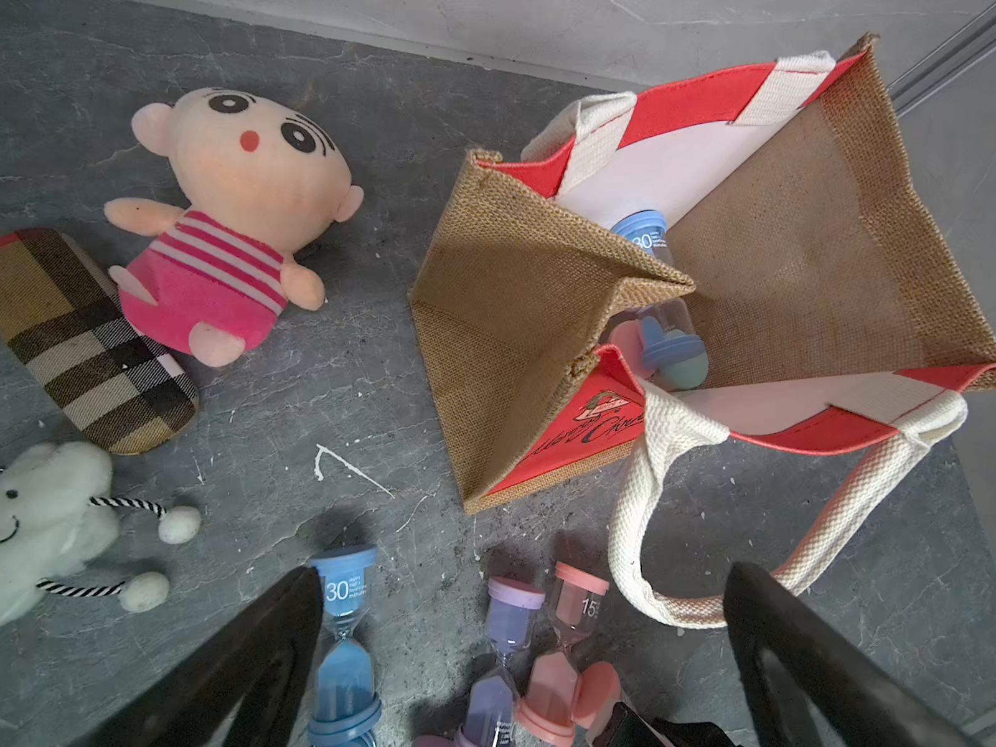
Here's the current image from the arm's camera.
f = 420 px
Would the gripper still be short of the pink hourglass after advancing 0.23 m in the direction it points? (yes/no) No.
Right or left: which way to slide the gripper toward the canvas bag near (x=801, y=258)? Looks like right.
Is the pink hourglass located at the right of the gripper, in this picture? (yes/no) Yes.
remaining gripper advance to the plaid case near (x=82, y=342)? Approximately 0.177 m.
Break down the path from the hand to the plush doll into its three gripper-frame parts. Looks like 0.183 m to the left, 0.055 m up and 0.222 m forward.
remaining gripper advance to the canvas bag? Around 0.212 m forward.
Is the plaid case to the gripper's left or to its right? Left, judging by the image.
